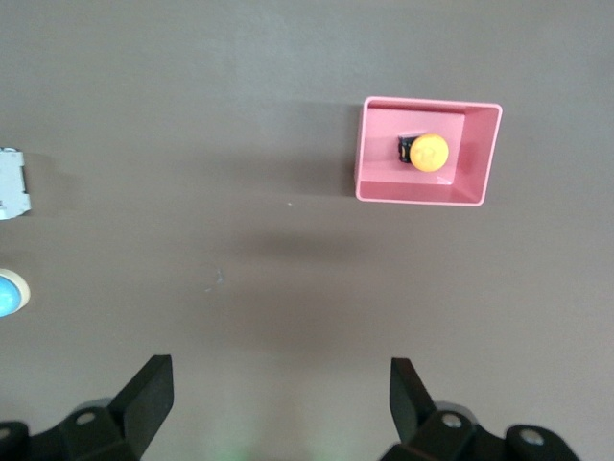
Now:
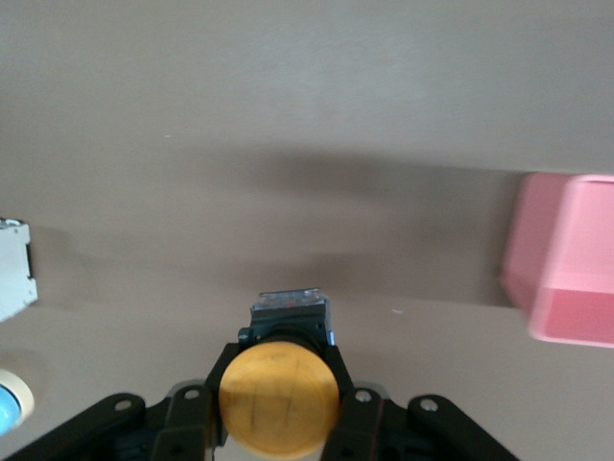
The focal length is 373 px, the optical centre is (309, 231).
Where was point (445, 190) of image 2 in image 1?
[312, 118]
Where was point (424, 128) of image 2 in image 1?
[294, 76]
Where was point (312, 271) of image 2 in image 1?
[229, 177]
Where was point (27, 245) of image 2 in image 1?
[21, 167]
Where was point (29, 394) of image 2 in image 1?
[26, 286]
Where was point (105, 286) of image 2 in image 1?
[82, 197]
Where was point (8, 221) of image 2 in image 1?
[5, 148]
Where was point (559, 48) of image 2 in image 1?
[371, 25]
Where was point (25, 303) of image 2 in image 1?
[21, 211]
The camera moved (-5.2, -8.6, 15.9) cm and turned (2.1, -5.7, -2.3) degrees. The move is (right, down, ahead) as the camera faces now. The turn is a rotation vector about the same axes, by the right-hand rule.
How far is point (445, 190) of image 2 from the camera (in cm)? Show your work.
Same point in image 1: (312, 118)
Lens distortion: small
Corrected for the turn = (312, 118) rotated by (-2.1, 5.7, 2.3) degrees = (353, 133)
Shift in x = 353 - 445 = -92 px
Pixels from centre = 353 - 309 = 44 px
Depth = (focal length * move right - pixels from centre * move ahead) / shift = (373 * (-5.2) - 44 * 15.9) / (-92) = (-1939.6 - 699.6) / (-92) = -2639.2 / (-92) = 28.7 cm
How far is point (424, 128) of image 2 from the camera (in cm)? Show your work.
Same point in image 1: (294, 76)
Lens distortion: small
Corrected for the turn = (294, 76) rotated by (-2.1, 5.7, 2.3) degrees = (337, 92)
Shift in x = 337 - 424 = -87 px
Pixels from centre = 337 - 309 = 28 px
Depth = (focal length * move right - pixels from centre * move ahead) / shift = (373 * (-5.2) - 28 * 15.9) / (-87) = (-1939.6 - 445.2) / (-87) = -2384.8 / (-87) = 27.4 cm
